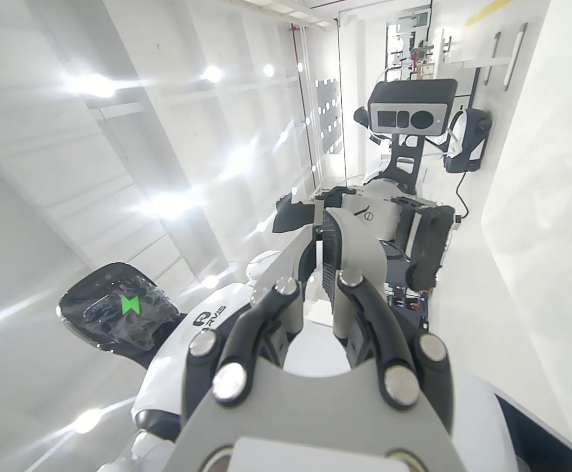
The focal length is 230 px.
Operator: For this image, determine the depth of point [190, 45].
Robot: 167.0in.
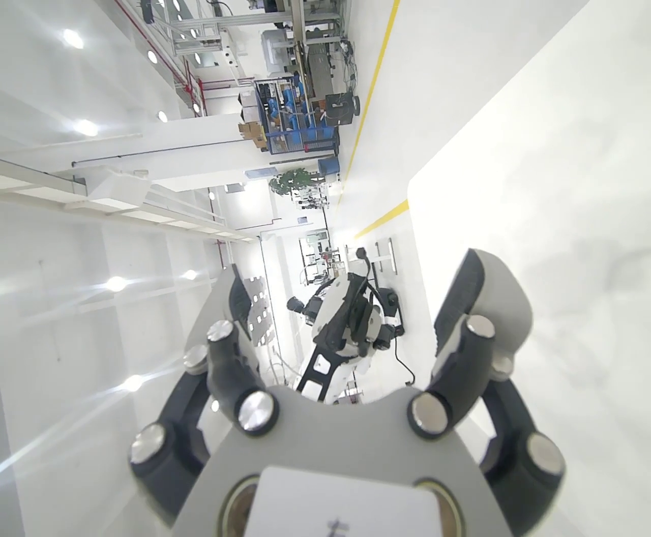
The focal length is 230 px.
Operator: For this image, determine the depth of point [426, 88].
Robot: 60.9in.
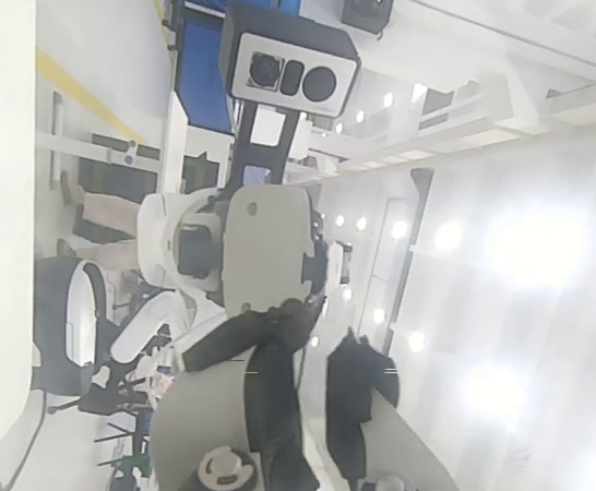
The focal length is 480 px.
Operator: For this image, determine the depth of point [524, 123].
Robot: 224.7in.
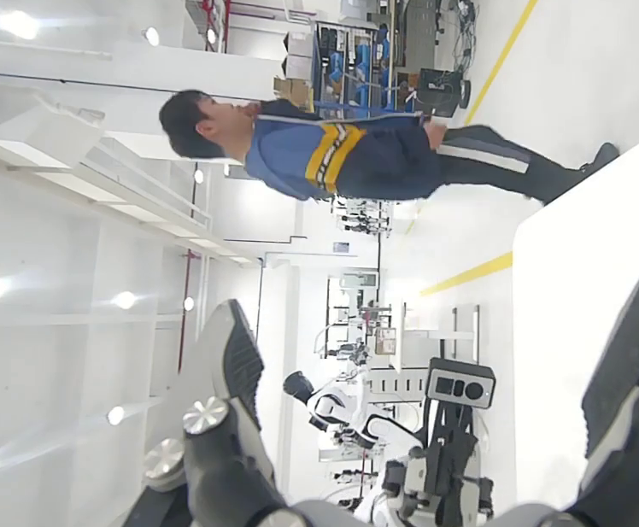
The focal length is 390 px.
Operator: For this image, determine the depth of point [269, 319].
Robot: 283.9in.
